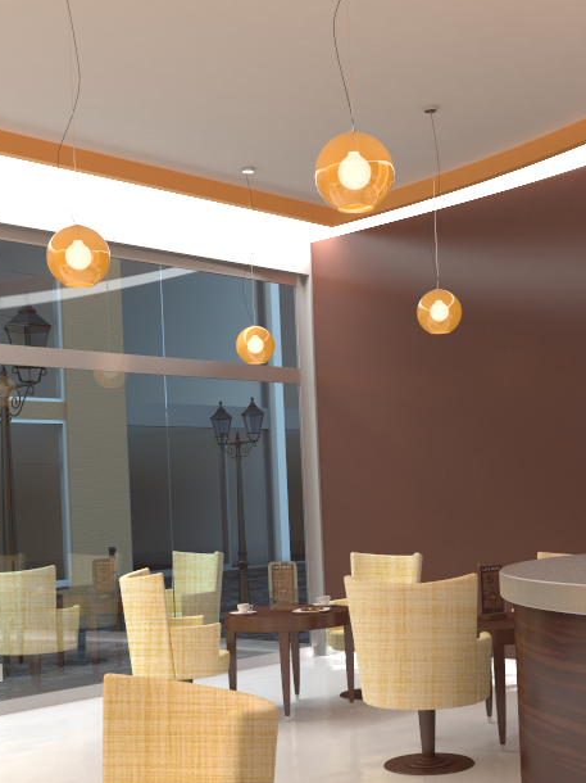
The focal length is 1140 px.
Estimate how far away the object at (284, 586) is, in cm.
779.8
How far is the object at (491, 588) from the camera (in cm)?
664.7
